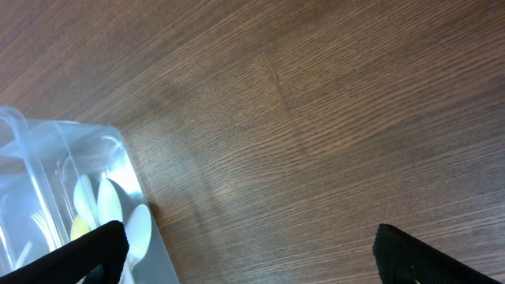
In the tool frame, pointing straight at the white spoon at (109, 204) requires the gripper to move down.
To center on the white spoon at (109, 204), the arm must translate left.
